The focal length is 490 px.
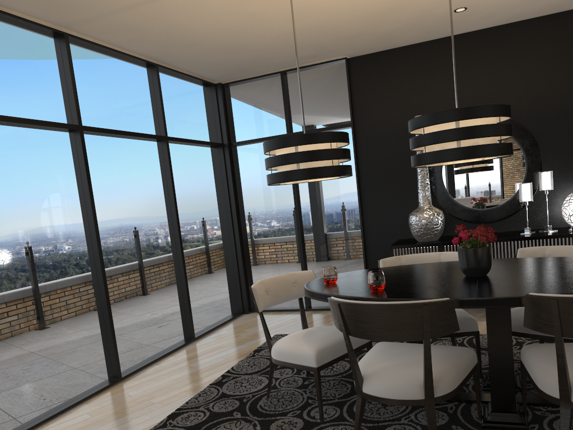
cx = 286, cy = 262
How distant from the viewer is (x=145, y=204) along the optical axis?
14.8 ft

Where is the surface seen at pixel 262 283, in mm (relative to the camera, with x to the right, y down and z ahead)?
(-158, 141, 3278)

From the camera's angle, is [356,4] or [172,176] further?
[172,176]

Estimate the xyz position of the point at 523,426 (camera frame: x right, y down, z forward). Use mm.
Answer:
(1212, 838, 2526)

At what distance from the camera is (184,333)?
4973 millimetres

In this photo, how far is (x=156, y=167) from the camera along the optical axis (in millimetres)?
4698

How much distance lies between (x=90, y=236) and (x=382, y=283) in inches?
94.9

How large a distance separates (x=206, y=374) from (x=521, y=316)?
2.36 metres

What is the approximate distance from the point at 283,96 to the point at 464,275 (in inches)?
135

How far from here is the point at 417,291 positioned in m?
2.56

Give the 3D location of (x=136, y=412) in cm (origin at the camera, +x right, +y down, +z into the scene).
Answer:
(-102, 102, 336)

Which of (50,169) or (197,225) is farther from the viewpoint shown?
(197,225)

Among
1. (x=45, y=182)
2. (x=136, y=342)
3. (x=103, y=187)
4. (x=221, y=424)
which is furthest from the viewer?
(x=136, y=342)

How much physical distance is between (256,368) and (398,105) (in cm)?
309

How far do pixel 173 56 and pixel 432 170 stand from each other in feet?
9.08

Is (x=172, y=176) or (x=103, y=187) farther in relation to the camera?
(x=172, y=176)

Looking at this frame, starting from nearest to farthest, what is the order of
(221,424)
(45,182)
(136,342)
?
1. (221,424)
2. (45,182)
3. (136,342)

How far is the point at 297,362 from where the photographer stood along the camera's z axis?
9.71 feet

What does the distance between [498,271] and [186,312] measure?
10.3ft

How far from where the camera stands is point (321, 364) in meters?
2.87

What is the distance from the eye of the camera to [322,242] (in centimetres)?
567

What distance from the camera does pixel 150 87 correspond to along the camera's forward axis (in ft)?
15.4

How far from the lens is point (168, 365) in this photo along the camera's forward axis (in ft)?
14.2
